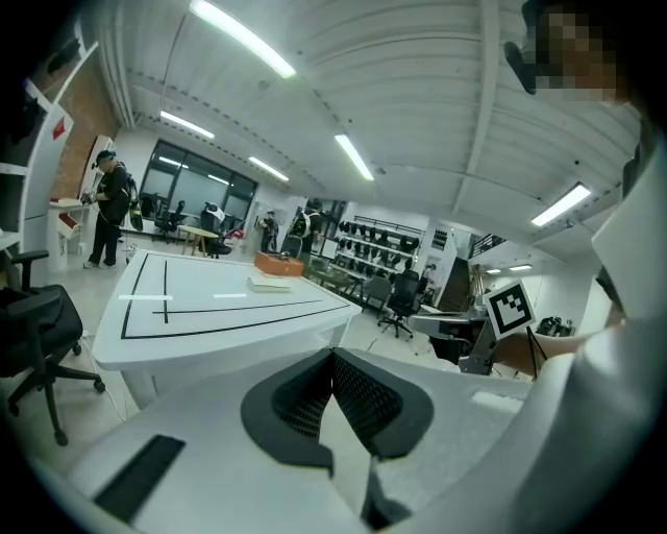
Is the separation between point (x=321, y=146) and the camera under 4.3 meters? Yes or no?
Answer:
yes
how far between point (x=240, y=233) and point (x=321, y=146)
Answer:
The real-world distance between point (x=240, y=233) and point (x=321, y=146) is approximately 3.86 meters.
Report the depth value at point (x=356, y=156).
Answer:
Point (x=356, y=156) has a depth from the camera of 2.15 meters.
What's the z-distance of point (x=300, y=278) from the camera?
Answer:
The distance between the camera and point (x=300, y=278) comes out to 0.88 meters.
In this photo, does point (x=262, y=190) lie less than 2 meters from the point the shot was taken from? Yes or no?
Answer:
no
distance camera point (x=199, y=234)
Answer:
Along the camera's viewing axis, point (x=199, y=234) is 1.74 meters out.
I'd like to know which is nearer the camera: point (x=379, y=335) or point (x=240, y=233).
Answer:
Between point (x=240, y=233) and point (x=379, y=335), the nearer to the camera turns out to be point (x=379, y=335).
